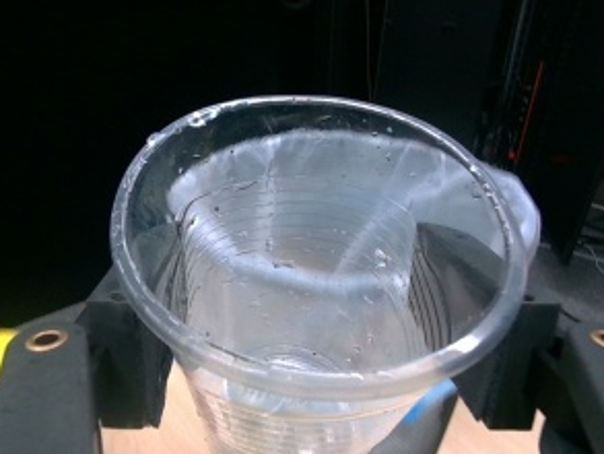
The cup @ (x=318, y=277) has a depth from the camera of 15 cm.
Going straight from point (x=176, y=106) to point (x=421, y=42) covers 87 cm.
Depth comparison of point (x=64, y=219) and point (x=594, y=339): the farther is point (x=64, y=219).
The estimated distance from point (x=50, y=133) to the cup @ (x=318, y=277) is 106 cm.
